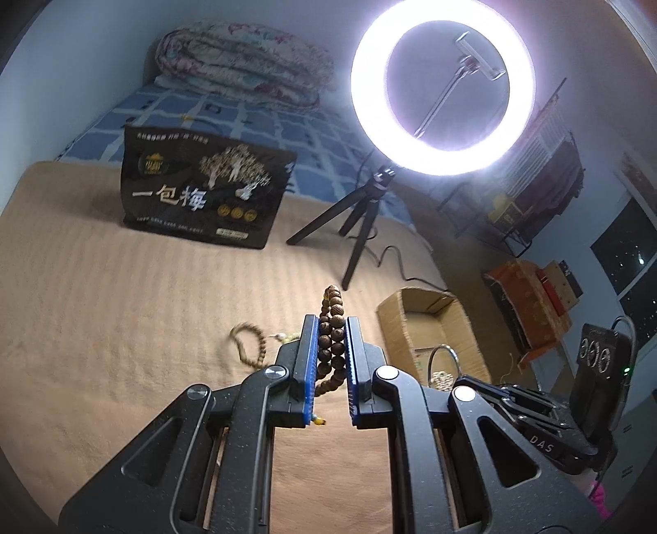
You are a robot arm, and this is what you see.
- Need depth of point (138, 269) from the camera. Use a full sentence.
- The camera depth at point (138, 269) is 26.3cm.
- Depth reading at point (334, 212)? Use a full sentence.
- Seen from the camera, point (334, 212) lies at a depth of 39.7cm.
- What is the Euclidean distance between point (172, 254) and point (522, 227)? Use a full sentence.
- Measured point to point, point (172, 254) and point (522, 227) are 281.0cm apart.
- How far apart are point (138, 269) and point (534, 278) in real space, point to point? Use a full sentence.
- Measured in 3D, the distance from point (138, 269) to point (534, 278) is 207.3cm.
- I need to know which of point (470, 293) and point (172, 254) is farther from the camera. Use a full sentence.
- Measured from the camera, the farther of point (470, 293) and point (172, 254) is point (470, 293).
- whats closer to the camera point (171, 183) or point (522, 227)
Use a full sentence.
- Comparing point (171, 183) with point (522, 227), the nearer to the camera is point (171, 183).
